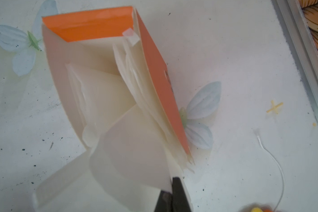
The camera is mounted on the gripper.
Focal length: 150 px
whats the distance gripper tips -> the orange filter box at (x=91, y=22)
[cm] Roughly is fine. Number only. 10
